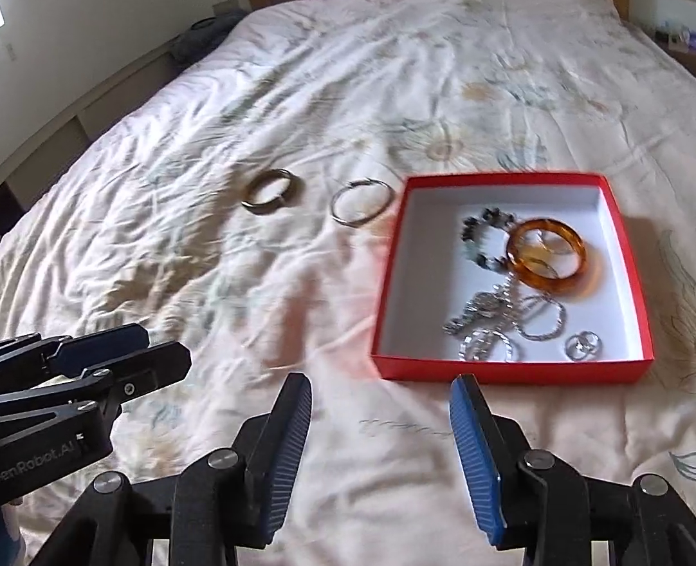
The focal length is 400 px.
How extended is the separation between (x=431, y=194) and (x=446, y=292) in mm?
115

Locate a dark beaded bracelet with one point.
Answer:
(484, 237)

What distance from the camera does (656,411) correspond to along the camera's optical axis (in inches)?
8.43

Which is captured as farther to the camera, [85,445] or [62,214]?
[62,214]

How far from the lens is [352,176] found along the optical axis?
47.7 centimetres

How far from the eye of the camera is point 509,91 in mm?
578

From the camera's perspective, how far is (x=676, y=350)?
0.238 m

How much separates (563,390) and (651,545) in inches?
9.03

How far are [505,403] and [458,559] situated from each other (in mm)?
114

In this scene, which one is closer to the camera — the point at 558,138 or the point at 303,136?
the point at 558,138

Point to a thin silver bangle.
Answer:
(363, 203)

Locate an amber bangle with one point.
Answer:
[548, 246]

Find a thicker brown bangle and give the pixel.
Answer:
[271,192]

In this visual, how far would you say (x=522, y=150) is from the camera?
0.439m

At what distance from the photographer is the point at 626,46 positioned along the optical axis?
0.745 metres

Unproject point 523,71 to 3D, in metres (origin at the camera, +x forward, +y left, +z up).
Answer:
(0.637, -0.334, 0.414)

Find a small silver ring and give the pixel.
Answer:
(583, 343)

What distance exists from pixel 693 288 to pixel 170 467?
18.64 inches

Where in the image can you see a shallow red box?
[512,367]

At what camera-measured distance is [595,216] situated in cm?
34.0

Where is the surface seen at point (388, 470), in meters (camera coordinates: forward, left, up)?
(0.244, -0.025, -0.125)

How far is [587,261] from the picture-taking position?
0.313 meters
